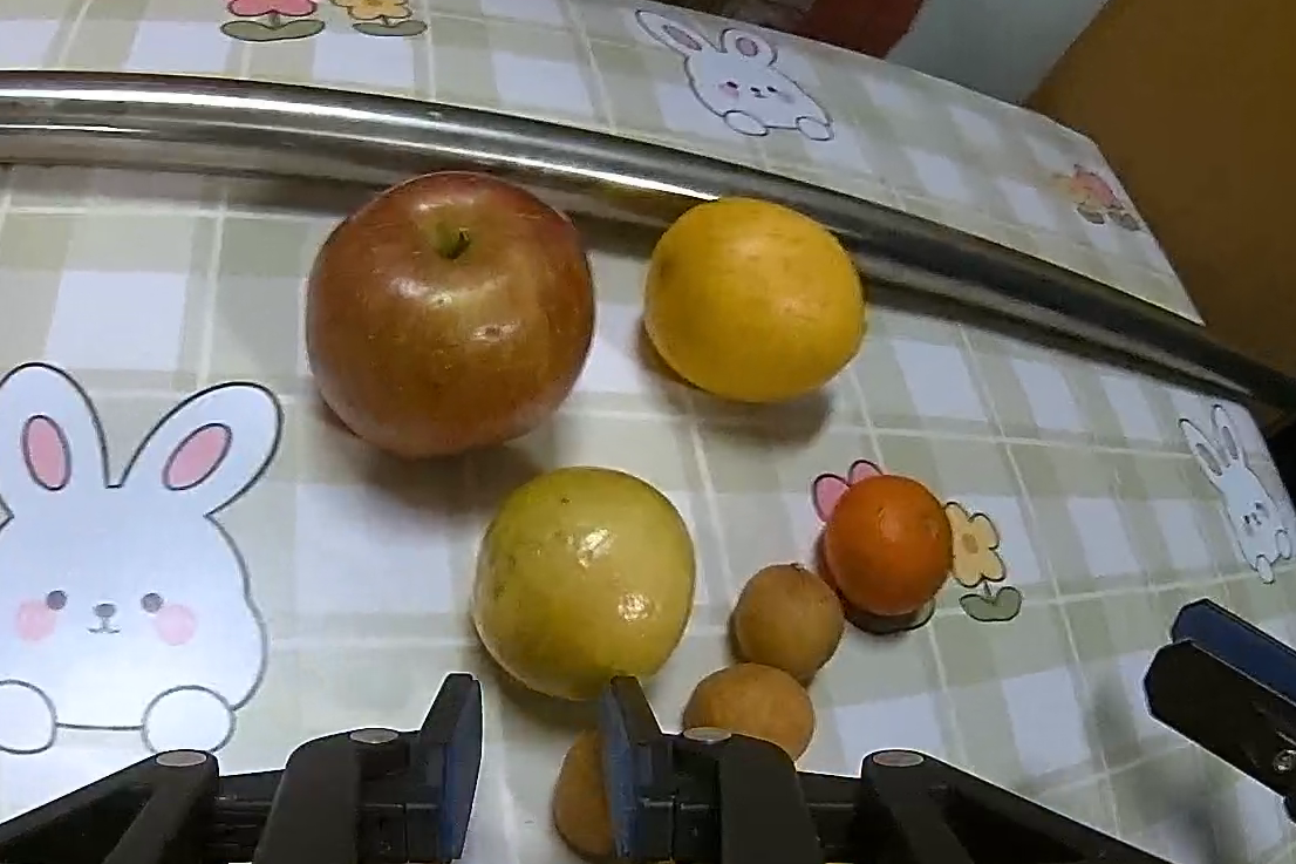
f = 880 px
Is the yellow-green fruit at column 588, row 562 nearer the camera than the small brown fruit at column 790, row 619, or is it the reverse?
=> The yellow-green fruit.
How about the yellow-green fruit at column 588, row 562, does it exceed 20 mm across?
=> Yes.
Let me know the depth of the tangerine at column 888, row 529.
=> Approx. 211 mm.
